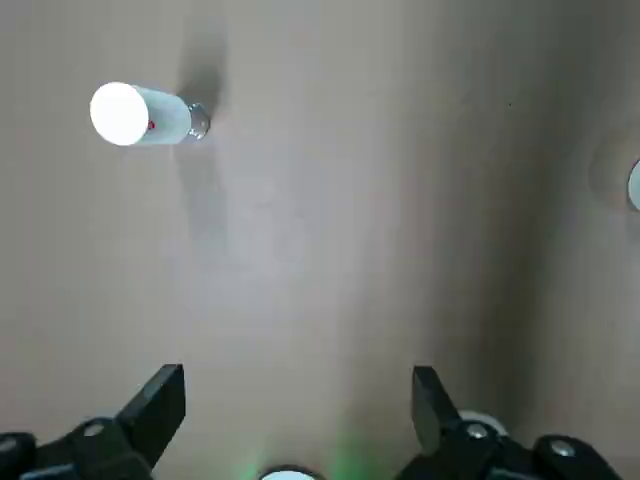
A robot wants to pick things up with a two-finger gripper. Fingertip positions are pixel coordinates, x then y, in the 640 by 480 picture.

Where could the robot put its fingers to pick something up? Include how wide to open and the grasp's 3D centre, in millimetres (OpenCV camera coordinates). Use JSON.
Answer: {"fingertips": [[134, 76], [136, 154]], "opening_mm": 78, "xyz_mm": [-195, -135, 404]}

